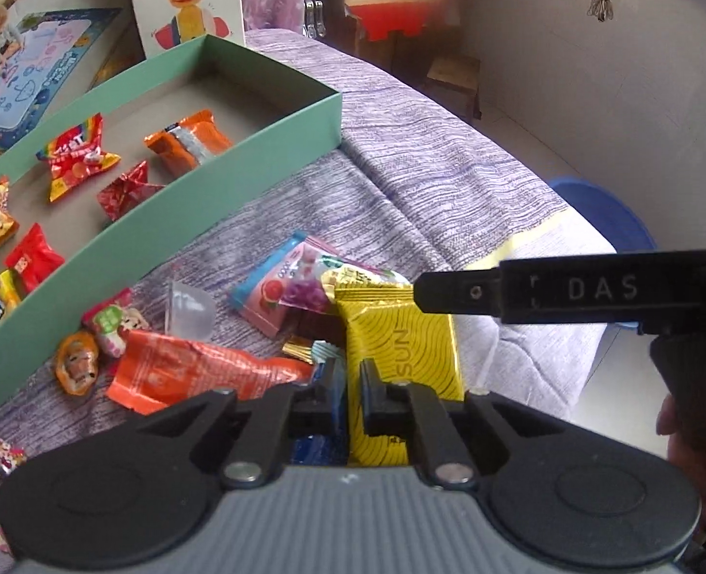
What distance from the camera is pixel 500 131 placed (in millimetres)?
1182

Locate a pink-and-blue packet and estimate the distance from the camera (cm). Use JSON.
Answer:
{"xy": [271, 289], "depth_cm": 21.9}

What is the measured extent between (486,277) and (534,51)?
4.194ft

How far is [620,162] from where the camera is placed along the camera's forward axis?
0.96 m

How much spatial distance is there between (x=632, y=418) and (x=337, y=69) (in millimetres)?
1051

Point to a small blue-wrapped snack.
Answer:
[317, 446]

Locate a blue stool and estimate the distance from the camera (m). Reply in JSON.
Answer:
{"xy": [599, 211], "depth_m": 0.867}

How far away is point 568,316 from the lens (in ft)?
0.32

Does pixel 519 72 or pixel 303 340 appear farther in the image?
pixel 519 72

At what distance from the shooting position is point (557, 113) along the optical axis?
103.4cm

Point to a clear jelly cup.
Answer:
(189, 309)

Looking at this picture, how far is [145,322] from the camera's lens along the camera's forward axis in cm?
20.1

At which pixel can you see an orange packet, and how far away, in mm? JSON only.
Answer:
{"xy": [189, 371], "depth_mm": 163}

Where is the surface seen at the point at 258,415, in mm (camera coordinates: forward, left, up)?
(81, 22, -31)

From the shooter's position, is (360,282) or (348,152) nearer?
(360,282)

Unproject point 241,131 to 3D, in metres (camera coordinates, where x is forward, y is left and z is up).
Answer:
(0.310, 0.106, 0.148)

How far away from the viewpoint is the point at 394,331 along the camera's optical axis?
182 mm

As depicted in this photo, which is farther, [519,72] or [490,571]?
[519,72]

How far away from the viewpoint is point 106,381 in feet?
0.61

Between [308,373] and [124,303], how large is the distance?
136 mm

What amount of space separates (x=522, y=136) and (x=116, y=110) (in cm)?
132.5

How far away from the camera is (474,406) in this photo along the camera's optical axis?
8.7 cm

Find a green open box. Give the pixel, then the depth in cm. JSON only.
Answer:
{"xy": [227, 201], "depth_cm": 25.1}
